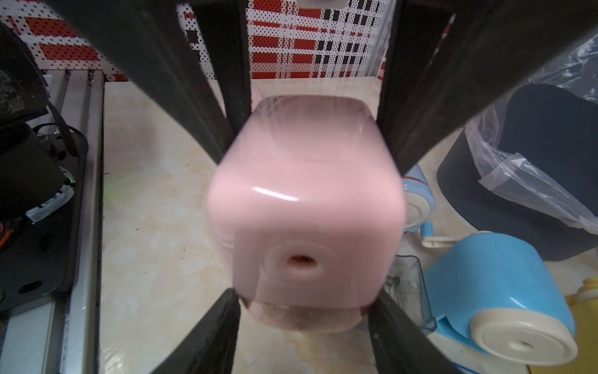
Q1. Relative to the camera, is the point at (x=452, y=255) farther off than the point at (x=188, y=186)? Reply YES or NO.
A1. NO

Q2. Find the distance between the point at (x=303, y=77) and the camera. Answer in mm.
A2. 637mm

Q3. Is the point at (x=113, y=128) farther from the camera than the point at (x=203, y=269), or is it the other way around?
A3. the point at (x=113, y=128)

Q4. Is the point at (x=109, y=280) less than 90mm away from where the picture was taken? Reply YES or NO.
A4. NO

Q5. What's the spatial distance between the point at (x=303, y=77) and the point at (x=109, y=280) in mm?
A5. 623mm

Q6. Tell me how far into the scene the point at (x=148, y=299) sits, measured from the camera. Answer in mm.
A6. 163mm

